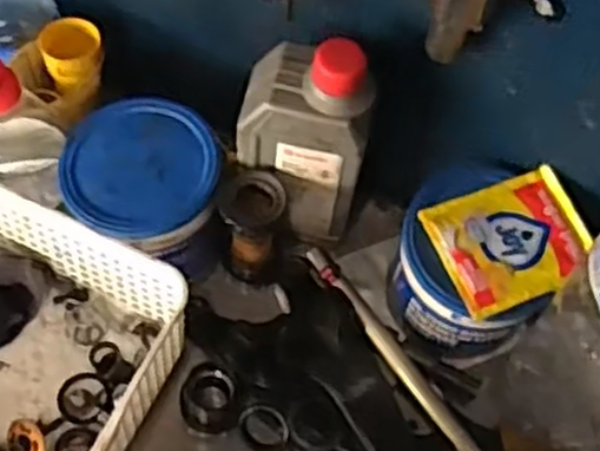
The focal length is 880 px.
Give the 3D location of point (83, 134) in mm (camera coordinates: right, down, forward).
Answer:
(-143, -60, 582)

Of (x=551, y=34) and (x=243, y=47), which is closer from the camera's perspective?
(x=551, y=34)

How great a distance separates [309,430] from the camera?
565 millimetres

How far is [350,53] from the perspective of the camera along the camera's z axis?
1.653ft

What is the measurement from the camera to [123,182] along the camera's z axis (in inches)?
22.21

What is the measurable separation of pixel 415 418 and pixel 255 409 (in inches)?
4.22

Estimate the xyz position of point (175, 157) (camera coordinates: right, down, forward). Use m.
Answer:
(-0.081, -0.043, 0.570)

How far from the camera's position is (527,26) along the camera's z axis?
0.494 m

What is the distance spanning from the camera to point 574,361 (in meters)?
0.589

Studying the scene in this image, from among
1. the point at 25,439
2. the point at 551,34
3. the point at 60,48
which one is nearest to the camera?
the point at 551,34

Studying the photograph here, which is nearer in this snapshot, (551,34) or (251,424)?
(551,34)

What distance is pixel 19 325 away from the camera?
0.601 metres

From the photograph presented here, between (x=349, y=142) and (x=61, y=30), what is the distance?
22.5cm

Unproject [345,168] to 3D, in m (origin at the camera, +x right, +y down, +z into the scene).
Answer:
(0.029, -0.036, 0.556)

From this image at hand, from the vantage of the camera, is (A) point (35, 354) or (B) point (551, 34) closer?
(B) point (551, 34)

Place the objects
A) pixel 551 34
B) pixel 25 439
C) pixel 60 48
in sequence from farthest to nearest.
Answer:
pixel 60 48 → pixel 25 439 → pixel 551 34

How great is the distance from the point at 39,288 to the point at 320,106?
0.791ft

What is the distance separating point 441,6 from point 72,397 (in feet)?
1.098

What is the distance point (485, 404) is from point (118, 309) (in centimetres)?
26.2

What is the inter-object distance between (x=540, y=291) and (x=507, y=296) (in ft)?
0.071

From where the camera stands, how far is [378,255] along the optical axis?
2.133 feet

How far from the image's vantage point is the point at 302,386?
0.571 metres

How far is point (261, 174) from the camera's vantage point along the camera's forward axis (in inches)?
22.22
